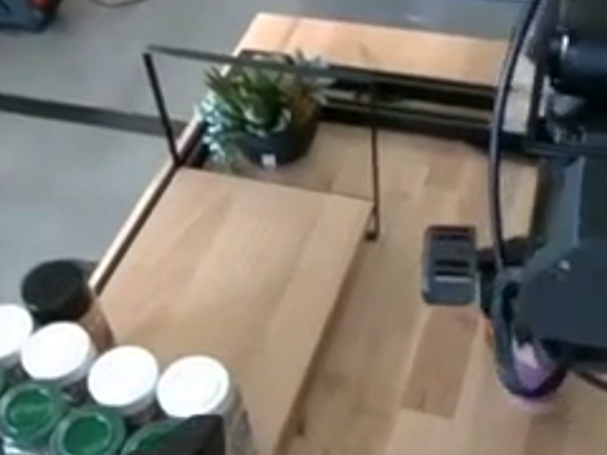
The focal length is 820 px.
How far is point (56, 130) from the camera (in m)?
2.172
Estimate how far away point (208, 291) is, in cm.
69.4
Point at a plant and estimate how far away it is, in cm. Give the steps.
Location: (261, 99)
Endpoints: (204, 120), (323, 99)
Apparent size = √((323 − 204)² + (120 − 99)²) = 121 px
True size ≈ 11.9 cm
Depth = focal length × true size ÷ apparent size = 820 × 11.9 ÷ 121 = 80.6 cm
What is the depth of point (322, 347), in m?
0.704
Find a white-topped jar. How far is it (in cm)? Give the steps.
Location: (59, 350)
Endpoints: (49, 382), (76, 324)
Apparent size = √((76 − 49)² + (382 − 324)²) = 64 px
True size ≈ 4.2 cm
Depth = focal length × true size ÷ apparent size = 820 × 4.2 ÷ 64 = 53.8 cm
